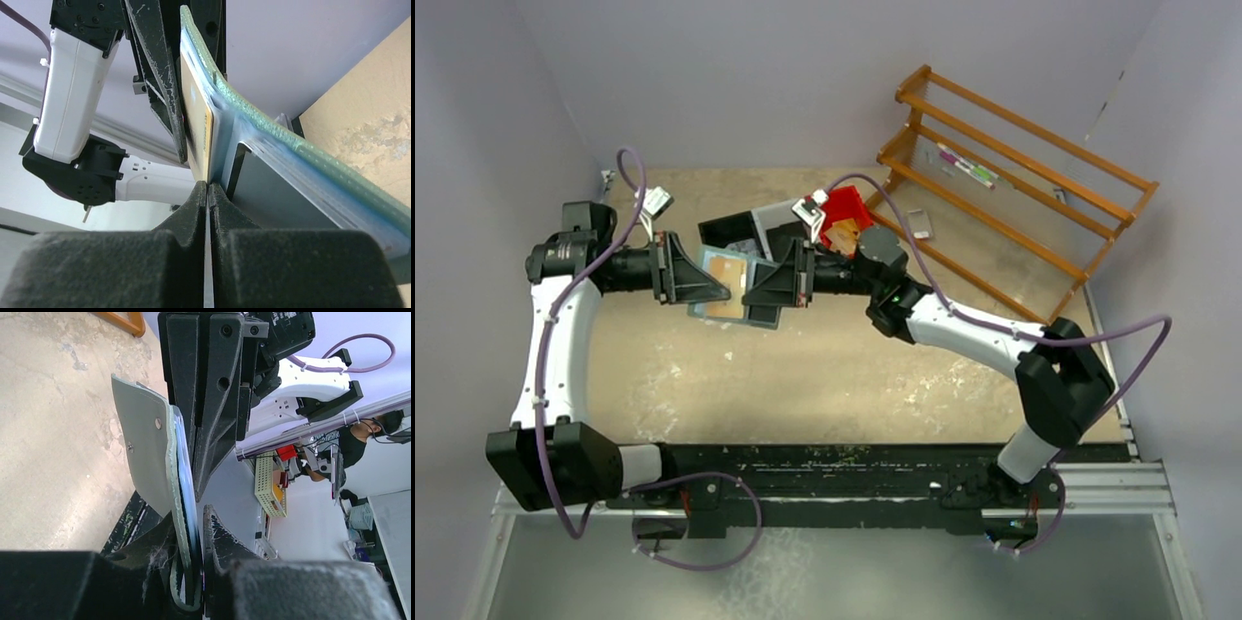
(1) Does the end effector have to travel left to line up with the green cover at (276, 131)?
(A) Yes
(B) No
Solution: (B) No
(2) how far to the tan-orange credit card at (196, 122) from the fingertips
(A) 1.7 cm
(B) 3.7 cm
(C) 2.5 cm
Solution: (B) 3.7 cm
